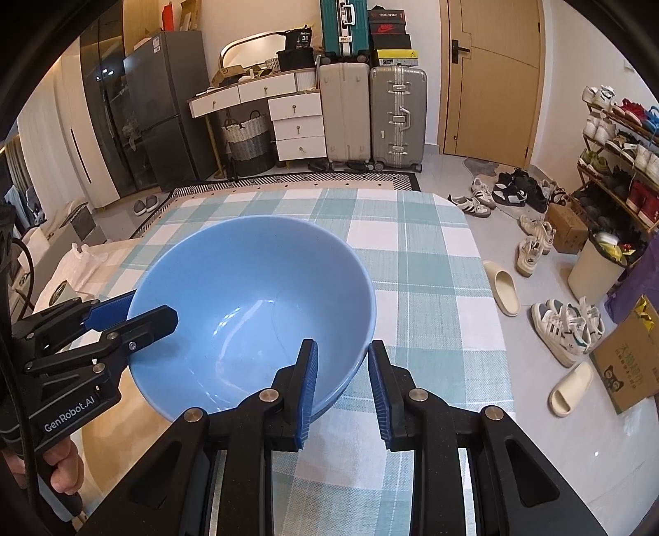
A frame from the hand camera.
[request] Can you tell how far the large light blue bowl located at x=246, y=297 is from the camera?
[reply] About 232 mm.
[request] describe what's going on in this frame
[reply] A gripper holds a light blue bowl tilted over a checked tablecloth, with suitcases, a white vanity and lots of shoes in the room behind.
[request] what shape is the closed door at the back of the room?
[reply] It's a tall upright rectangle.
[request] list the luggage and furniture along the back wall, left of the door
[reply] white vanity with drawers, suitcases
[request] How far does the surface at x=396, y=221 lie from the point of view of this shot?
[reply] About 439 mm.
